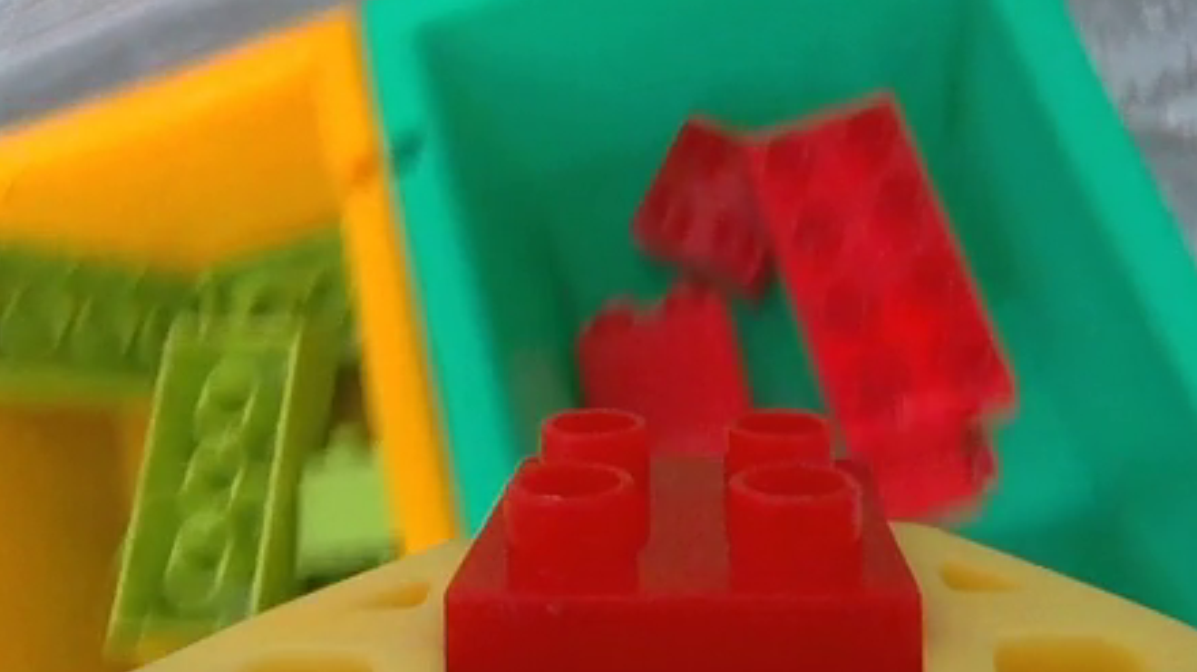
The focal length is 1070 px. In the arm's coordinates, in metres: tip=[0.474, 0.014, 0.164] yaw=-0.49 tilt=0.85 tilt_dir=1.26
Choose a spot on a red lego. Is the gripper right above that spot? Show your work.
Red lego: pixel (681, 637)
Spot straight below the gripper: (682, 593)
Gap right in the image ≈ 0.007 m
Gap up in the image ≈ -0.003 m
Image right, in the arm's axes = (cos(yaw), sin(yaw)) = (cos(-0.49), sin(-0.49)) = (0.882, -0.471)
Image up, in the arm's axes = (-sin(yaw), cos(yaw)) = (0.471, 0.882)
Move = gap right × image right + gap up × image up = 0.007 × (0.882, -0.471) + (-0.003) × (0.471, 0.882) = (0.005, -0.006) m
Goal = tip + move = (0.474, 0.014) + (0.005, -0.006) = (0.479, 0.008) m
Length of the move = √(0.005² + (-0.006)²) = 0.008 m
Lined up (within 0.02 m)? 0.008 < 0.02, so yes
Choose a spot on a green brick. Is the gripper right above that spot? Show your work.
Green brick: pixel (47, 325)
Spot straight below the gripper: (682, 593)
Gap right in the image ≈ -0.157 m
Gap up in the image ≈ 0.059 m
Image right, in the arm's axes = (cos(yaw), sin(yaw)) = (cos(-0.49), sin(-0.49)) = (0.882, -0.471)
Image up, in the arm's axes = (-sin(yaw), cos(yaw)) = (0.471, 0.882)
Move = gap right × image right + gap up × image up = -0.157 × (0.882, -0.471) + 0.059 × (0.471, 0.882) = (-0.111, 0.126) m
Goal = tip + move = (0.474, 0.014) + (-0.111, 0.126) = (0.363, 0.140) m
Length of the move = √((-0.111)² + 0.126²) = 0.168 m
Lined up (within 0.02 m)? 0.168 ≥ 0.02, so no
